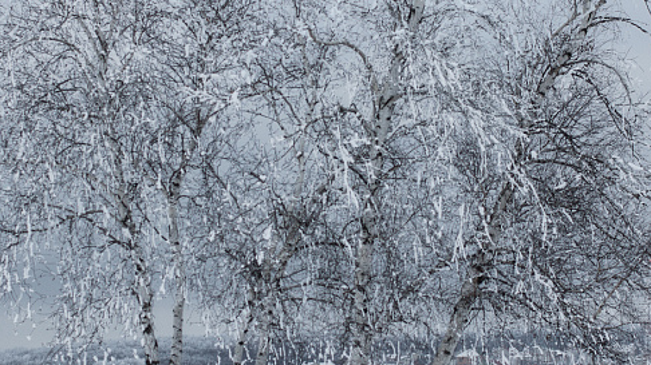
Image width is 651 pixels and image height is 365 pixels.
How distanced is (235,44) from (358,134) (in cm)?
219

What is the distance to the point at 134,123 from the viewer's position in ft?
35.3

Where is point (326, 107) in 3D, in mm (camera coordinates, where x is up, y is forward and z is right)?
(879, 10418, 8)

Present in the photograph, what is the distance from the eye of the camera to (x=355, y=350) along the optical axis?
10324 millimetres

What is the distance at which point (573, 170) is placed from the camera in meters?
10.7

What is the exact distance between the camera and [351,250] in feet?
34.6

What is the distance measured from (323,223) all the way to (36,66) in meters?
4.17

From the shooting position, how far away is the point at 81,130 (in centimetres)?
1074

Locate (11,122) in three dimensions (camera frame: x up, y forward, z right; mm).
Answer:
(721, 10599, -3757)

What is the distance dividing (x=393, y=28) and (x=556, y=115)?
2.21 m

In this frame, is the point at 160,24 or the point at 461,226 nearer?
the point at 461,226

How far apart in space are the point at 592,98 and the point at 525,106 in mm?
1113

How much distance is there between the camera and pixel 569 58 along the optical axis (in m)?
11.0

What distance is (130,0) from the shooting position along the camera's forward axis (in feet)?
36.6

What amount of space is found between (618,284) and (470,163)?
86.9 inches

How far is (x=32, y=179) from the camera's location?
10522 millimetres

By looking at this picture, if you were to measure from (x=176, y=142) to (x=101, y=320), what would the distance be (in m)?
2.44

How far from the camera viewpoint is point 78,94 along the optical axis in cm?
1146

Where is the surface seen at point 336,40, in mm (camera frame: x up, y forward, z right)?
(1744, 10929, 140)

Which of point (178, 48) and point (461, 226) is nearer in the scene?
point (461, 226)
